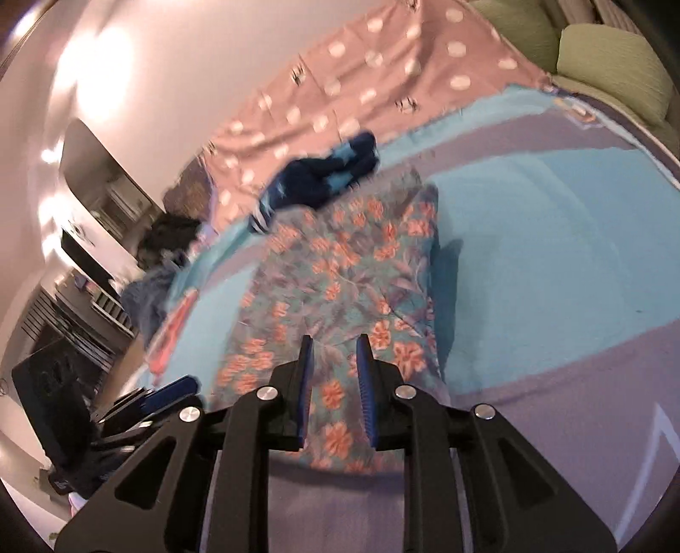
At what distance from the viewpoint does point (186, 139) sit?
4.079 ft

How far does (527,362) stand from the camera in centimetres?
11.9

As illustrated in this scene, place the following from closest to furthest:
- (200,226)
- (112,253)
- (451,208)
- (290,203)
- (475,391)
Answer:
1. (475,391)
2. (451,208)
3. (290,203)
4. (200,226)
5. (112,253)

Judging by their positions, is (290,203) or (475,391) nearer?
(475,391)

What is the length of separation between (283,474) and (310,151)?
2.842 feet

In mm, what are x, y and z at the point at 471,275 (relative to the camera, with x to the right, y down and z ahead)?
(103, -1, 181)

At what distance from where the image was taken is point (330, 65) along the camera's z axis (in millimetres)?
802

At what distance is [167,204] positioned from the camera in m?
1.384

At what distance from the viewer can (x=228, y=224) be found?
3.403ft

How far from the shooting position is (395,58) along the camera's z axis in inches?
26.92

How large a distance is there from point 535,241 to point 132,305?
149.0 cm

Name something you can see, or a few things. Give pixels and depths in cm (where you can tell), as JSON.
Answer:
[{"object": "bed", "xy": [553, 238], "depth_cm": 15.5}, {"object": "floral garment", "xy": [340, 272]}]

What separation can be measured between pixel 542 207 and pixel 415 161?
22.2 centimetres

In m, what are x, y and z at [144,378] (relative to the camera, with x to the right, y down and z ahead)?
(-0.723, 0.383, 0.733)

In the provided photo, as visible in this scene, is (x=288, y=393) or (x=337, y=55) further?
(x=337, y=55)

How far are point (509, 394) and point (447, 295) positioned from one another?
0.291 feet

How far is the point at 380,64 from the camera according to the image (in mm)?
723

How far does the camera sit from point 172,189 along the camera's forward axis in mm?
1340
